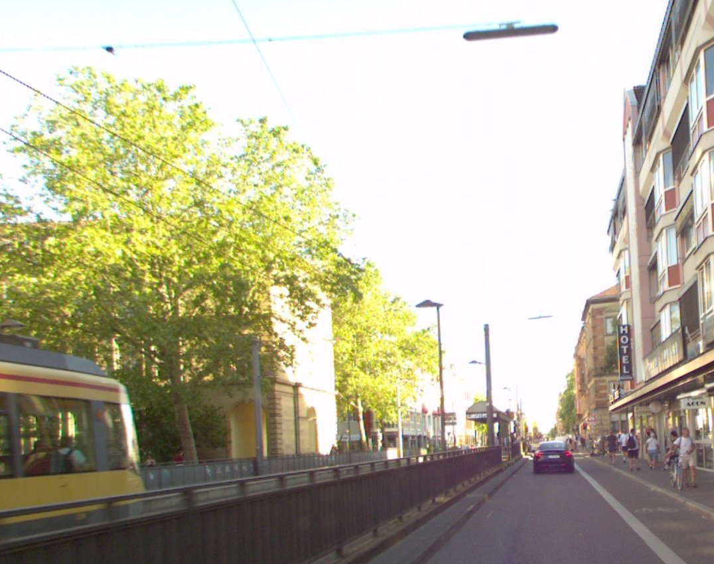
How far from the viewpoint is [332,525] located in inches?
259

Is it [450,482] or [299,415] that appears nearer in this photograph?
[450,482]

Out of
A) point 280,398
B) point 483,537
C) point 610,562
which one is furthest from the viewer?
point 280,398

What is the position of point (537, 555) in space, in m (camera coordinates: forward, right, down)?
(7.69, 2.26, 3.44)

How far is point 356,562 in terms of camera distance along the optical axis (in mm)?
6630

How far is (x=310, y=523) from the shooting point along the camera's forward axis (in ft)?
19.8

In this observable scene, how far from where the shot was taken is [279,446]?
153ft

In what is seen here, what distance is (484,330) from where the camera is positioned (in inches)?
1112

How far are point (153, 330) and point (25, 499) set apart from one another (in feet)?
68.1

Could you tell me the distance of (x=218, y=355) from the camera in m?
32.7

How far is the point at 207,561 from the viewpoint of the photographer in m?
4.36

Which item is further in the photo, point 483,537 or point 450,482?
point 450,482

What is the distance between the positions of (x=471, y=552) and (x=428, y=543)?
603 millimetres

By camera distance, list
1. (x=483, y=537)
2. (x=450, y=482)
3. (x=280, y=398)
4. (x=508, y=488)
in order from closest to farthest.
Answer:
(x=483, y=537)
(x=450, y=482)
(x=508, y=488)
(x=280, y=398)

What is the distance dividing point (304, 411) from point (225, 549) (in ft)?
155

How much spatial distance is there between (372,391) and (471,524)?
51.6 meters

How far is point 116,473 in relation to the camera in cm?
1317

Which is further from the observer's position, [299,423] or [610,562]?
[299,423]

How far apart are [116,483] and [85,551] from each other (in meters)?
10.5

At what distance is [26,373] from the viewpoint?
11696 millimetres

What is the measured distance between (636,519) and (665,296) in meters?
15.9

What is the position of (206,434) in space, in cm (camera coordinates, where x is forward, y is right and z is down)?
(4398, -926, 962)

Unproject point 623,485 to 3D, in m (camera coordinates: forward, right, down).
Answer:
(17.75, 7.93, 5.87)
